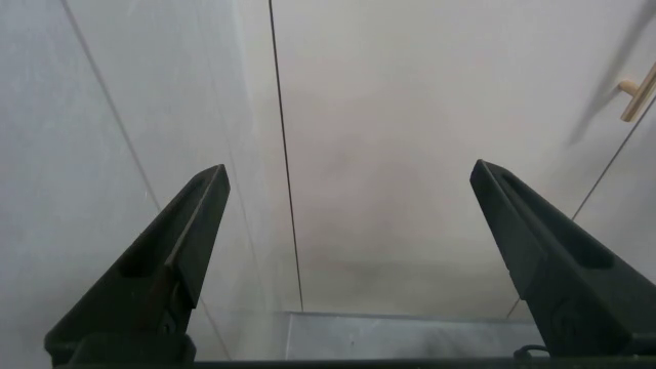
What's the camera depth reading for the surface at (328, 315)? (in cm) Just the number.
76.3

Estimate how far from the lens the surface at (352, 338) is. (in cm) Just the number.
72.7

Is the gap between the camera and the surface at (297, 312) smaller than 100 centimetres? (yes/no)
yes

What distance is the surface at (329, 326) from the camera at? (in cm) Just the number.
74.5

